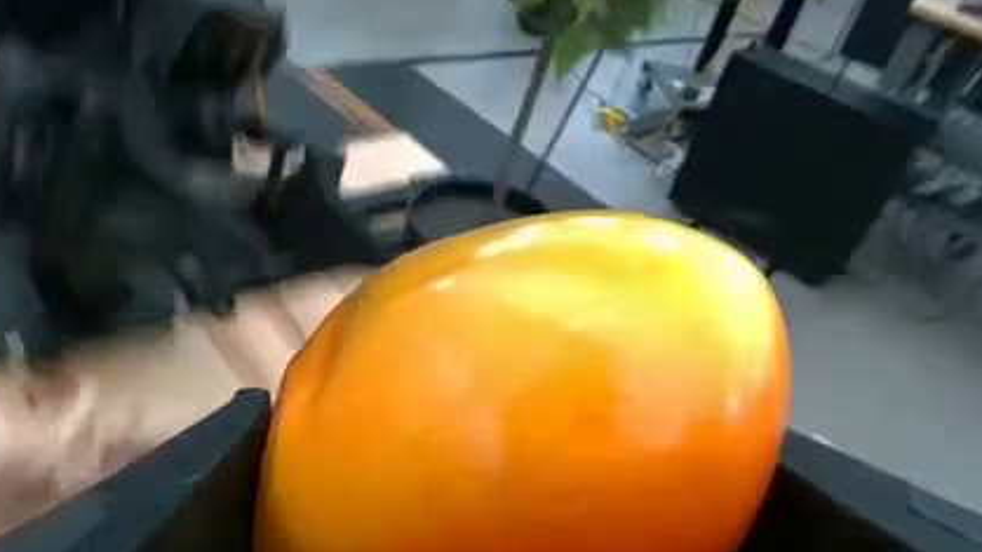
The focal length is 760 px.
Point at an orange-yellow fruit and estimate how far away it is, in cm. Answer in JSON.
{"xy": [527, 438], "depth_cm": 7.3}
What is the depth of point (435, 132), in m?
2.789
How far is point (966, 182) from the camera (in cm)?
262.6
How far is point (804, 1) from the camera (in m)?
2.907
